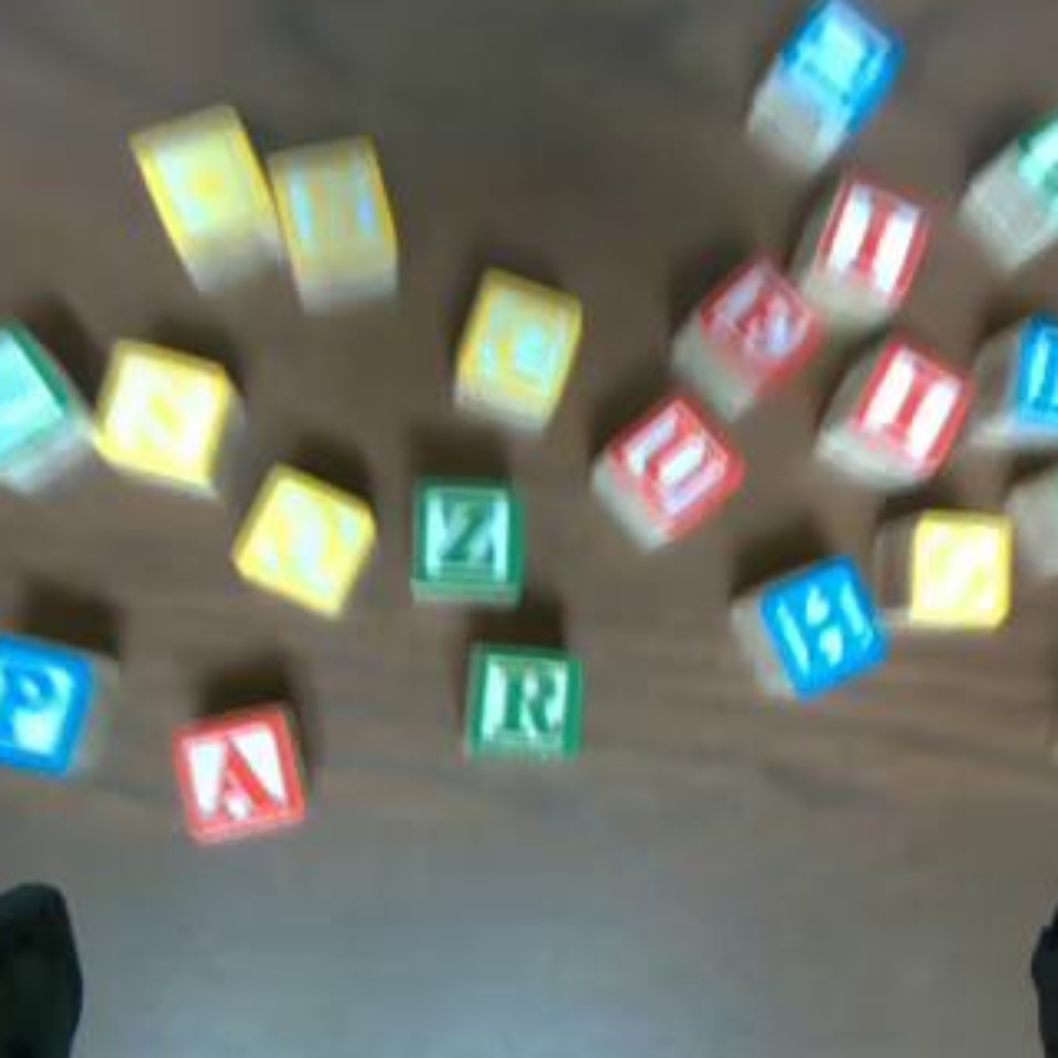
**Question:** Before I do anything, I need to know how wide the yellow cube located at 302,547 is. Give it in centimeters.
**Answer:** 3.4 cm

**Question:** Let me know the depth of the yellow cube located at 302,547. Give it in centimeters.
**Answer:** 29.1 cm

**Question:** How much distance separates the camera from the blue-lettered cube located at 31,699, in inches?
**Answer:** 10.9 in

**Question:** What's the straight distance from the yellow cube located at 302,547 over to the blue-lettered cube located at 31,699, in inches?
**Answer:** 3.1 in

